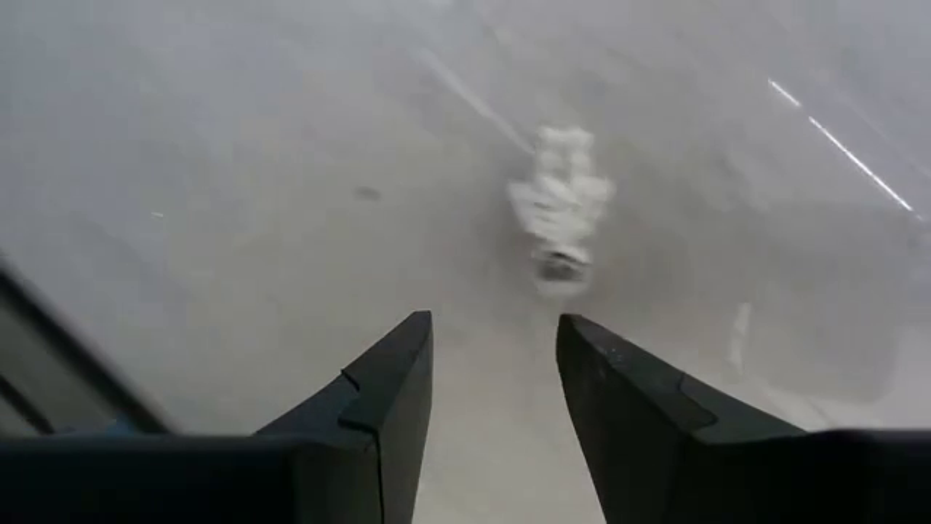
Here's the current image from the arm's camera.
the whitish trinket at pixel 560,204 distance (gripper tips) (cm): 3.3
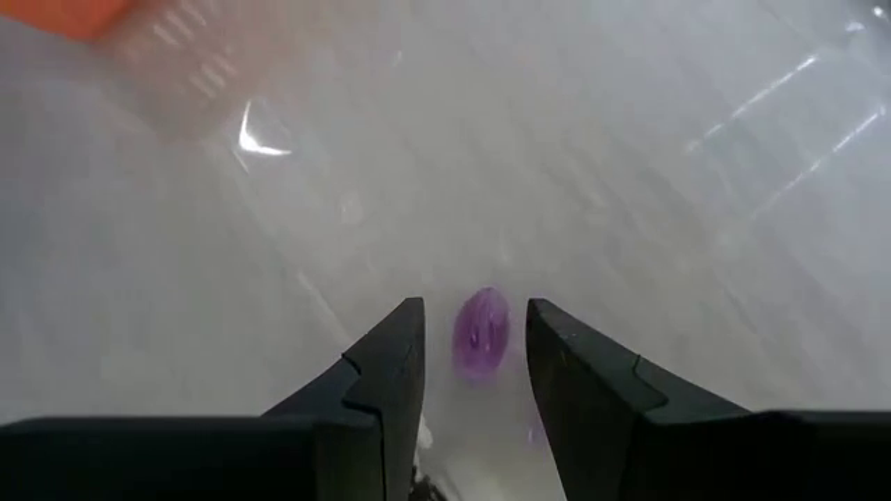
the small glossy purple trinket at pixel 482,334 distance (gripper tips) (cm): 2.0
